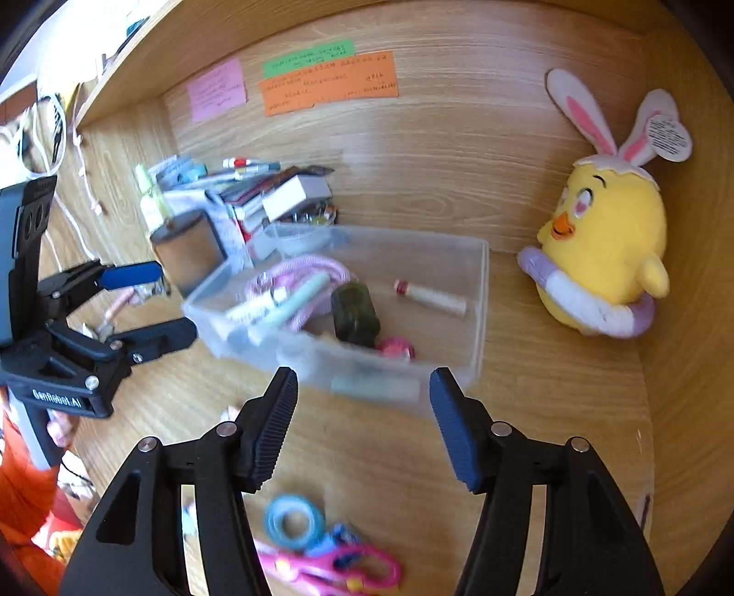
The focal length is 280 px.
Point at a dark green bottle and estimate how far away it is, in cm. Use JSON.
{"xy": [355, 319], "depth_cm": 24.3}
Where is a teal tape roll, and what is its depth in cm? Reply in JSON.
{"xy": [284, 505], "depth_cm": 15.0}
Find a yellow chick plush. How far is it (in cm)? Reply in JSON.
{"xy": [597, 270], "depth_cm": 16.9}
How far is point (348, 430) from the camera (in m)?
0.208
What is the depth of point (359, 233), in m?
0.297
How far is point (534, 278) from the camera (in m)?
0.220
